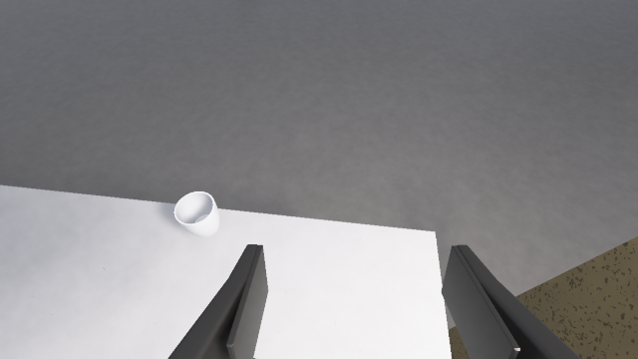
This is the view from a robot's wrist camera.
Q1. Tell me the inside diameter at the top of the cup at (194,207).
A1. 5.0 centimetres

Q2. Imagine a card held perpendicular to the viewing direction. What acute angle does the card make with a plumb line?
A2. 54°

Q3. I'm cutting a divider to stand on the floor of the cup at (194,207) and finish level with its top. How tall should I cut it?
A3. 5.1 centimetres

